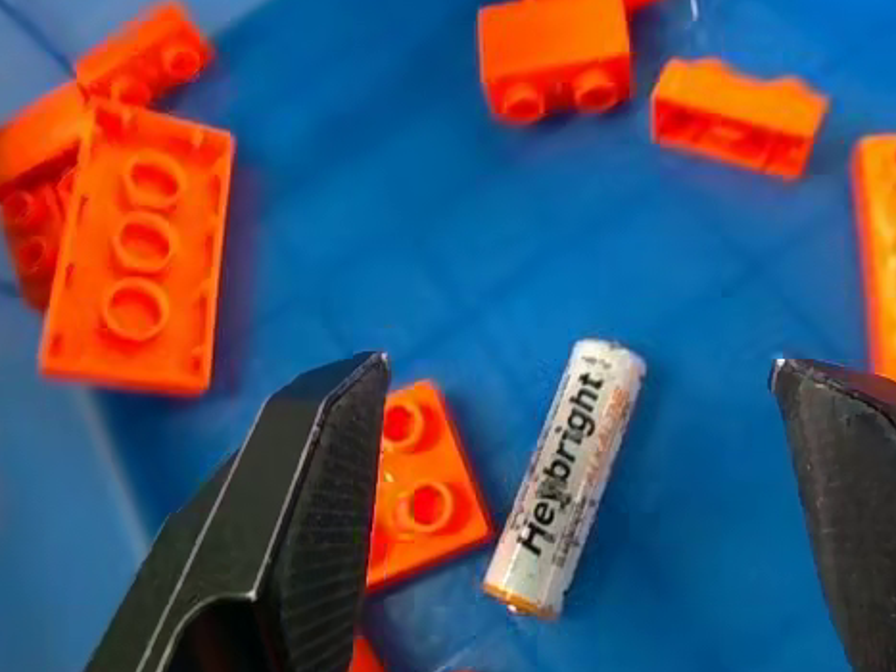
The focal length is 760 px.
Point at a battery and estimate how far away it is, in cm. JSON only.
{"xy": [528, 576], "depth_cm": 12.7}
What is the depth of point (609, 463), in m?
0.135
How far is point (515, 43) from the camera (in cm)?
16.0
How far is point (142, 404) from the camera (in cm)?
16.1
